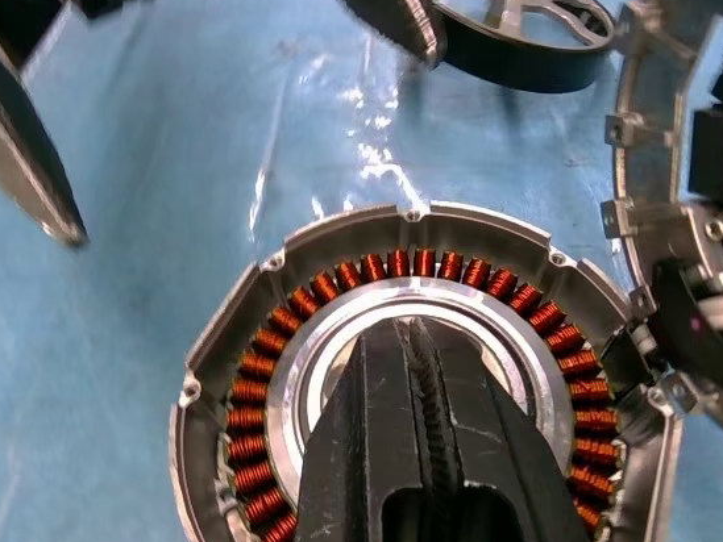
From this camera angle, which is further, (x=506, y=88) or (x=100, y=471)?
(x=506, y=88)

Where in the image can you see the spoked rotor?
(515, 29)

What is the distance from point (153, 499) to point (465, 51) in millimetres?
163

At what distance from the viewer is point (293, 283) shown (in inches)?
5.01

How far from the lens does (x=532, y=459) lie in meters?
0.063

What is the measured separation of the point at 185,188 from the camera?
0.172 meters

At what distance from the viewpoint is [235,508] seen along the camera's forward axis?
100 millimetres

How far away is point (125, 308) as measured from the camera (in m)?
0.145

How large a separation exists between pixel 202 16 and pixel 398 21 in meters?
0.159

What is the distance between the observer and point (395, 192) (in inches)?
6.79

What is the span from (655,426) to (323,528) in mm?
73

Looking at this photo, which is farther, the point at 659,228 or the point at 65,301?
the point at 65,301

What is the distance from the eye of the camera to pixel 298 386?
10.9cm

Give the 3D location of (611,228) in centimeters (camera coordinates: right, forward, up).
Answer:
(5.2, 11.0, 0.9)

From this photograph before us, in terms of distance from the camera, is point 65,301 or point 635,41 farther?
point 65,301

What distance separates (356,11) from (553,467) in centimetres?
10.3

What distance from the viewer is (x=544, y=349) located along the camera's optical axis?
0.112m

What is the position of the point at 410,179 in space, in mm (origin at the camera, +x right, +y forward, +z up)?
(16, 175, 30)
